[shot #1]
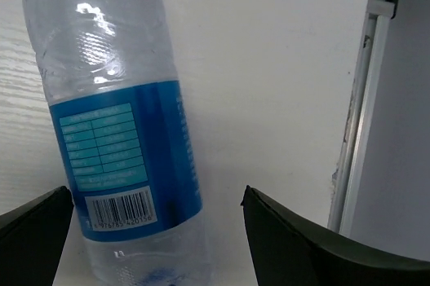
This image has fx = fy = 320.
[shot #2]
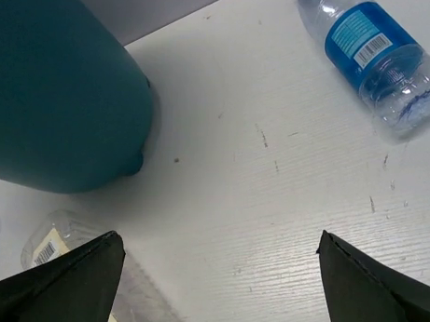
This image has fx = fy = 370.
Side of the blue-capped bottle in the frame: right.
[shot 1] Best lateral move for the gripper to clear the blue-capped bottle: right.
